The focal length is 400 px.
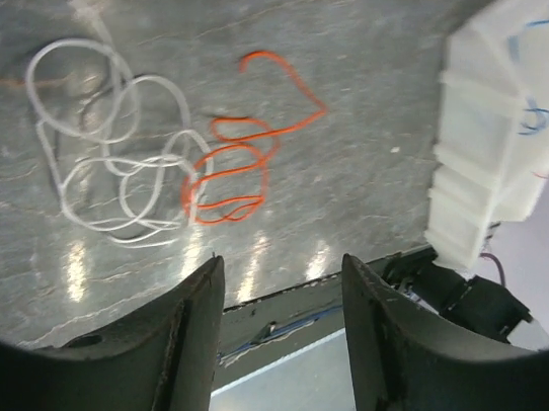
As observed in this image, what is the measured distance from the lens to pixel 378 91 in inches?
12.14

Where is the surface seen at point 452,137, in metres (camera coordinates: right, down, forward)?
(0.176, -0.068, 0.387)

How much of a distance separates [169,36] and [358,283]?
0.478ft

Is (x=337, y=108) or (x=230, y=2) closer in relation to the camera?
(x=230, y=2)

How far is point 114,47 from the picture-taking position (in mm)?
177

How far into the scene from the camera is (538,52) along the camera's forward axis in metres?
0.369

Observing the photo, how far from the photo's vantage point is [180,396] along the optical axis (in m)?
0.087

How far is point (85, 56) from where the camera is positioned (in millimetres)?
172

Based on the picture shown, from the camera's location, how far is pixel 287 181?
0.983 ft

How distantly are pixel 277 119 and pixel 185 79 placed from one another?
72 millimetres

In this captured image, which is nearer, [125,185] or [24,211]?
[24,211]

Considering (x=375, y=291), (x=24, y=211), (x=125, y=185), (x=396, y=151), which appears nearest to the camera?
(x=375, y=291)

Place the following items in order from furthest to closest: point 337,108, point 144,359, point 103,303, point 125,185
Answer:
point 337,108, point 103,303, point 125,185, point 144,359

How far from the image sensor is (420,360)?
6.1cm

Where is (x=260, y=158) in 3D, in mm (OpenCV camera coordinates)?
(-9, -32, 270)

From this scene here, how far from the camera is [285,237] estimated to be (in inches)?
13.31

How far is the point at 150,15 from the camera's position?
0.586 feet

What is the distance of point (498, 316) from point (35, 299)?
0.498 metres

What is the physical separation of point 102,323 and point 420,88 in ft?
1.019

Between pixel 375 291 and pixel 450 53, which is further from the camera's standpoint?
pixel 450 53

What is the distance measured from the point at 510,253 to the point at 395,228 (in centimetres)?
46.2

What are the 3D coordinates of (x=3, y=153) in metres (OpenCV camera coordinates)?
(-0.116, -0.022, 0.173)

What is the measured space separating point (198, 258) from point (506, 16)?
0.290 metres
